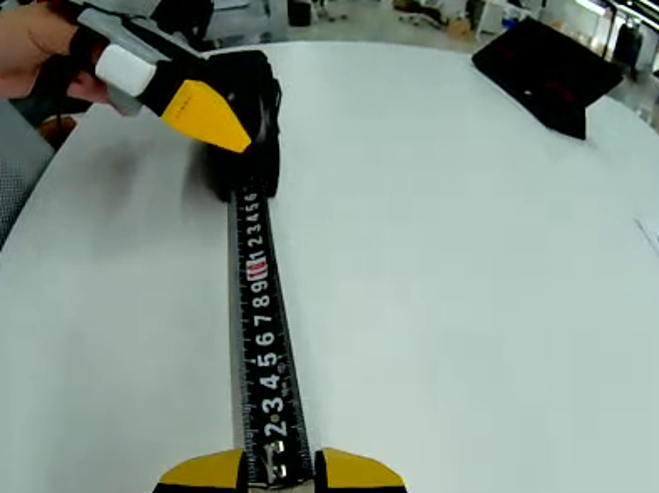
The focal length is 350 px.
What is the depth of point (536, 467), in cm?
11.3
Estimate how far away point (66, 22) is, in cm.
14.3
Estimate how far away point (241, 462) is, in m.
0.093
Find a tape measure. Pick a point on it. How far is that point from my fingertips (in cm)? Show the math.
Where the fingertips would meet: at (294, 435), depth ~ 12.5 cm
Tape measure: at (271, 410), depth ~ 13.0 cm
Forward = object depth - fingertip depth = 13.0 - 12.5 = 0.5 cm
Right of the fingertips ~ -0.9 cm
Down from the fingertips ~ -0.9 cm
Total distance = sqrt(forward**2 + right**2 + down**2) = sqrt(0.5**2 + (-0.9)**2 + (-0.9)**2) = 1.4 cm
